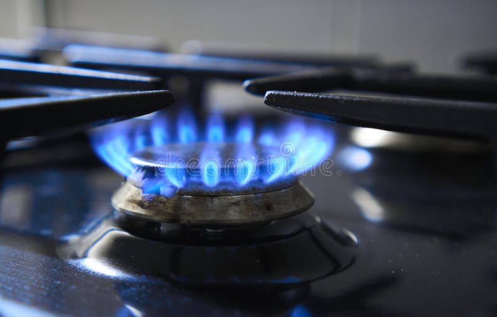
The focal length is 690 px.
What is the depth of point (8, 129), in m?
0.195
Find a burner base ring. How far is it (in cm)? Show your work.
Position in the image: (214, 205)
Endpoints: (113, 205), (312, 203)
Apparent span = sqrt((312 - 113)^2 + (205 - 203)^2) = 199 px
Physical span ≈ 7.0 cm
Distance = focal length * physical span / apparent span = 690 * 7.0 / 199 = 24.3 cm
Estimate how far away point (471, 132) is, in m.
0.231
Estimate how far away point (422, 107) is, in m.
0.231
